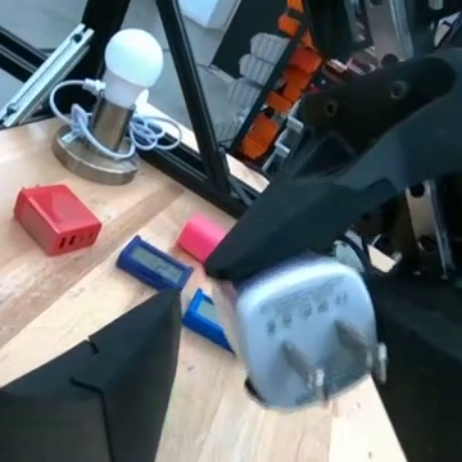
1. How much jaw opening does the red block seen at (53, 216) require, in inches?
2.5 inches.
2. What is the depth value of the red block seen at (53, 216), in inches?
13.0 inches.
